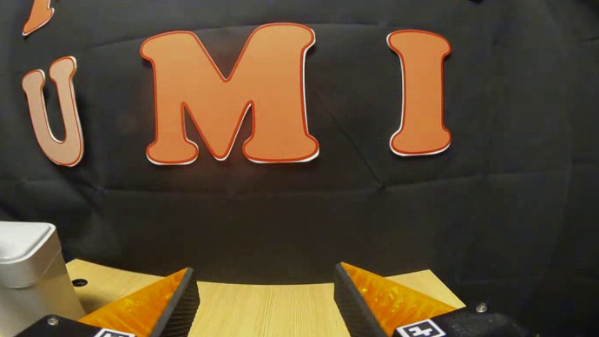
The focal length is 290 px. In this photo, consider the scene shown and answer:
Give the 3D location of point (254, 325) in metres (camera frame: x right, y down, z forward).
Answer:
(-0.077, 0.379, 0.492)

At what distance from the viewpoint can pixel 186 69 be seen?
49.3cm

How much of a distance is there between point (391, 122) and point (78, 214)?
0.833m

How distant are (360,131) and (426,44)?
10.74 inches

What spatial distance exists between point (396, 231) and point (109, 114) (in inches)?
29.22

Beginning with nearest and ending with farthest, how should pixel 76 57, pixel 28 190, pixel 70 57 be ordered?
pixel 70 57 → pixel 76 57 → pixel 28 190

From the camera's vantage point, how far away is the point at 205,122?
52.1 centimetres

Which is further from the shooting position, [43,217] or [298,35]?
[43,217]

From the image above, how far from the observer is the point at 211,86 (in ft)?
1.652

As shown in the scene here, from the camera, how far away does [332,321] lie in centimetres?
50.9

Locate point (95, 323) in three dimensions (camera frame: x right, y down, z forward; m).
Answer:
(-0.077, 0.076, 0.072)

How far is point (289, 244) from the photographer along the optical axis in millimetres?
615

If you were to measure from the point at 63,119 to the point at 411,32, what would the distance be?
2.834 feet

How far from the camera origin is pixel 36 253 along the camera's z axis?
0.762 ft

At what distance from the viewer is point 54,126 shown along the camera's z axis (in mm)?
499

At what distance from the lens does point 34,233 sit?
29.4cm

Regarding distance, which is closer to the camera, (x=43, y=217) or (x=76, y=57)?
(x=76, y=57)

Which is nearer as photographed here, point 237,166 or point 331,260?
point 237,166

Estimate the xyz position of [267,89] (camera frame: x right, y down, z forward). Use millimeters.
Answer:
(-58, -174, 511)

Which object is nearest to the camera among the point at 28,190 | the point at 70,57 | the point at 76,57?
the point at 70,57

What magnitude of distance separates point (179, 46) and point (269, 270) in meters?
0.621

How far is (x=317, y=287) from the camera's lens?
654mm

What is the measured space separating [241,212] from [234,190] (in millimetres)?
59
